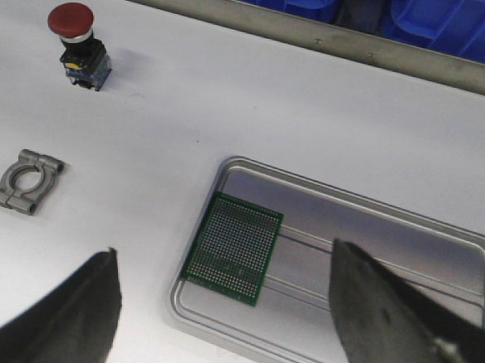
Is the gripper currently to the right of the tray @ (438, 257), so that it must move left? Return a boolean. -> false
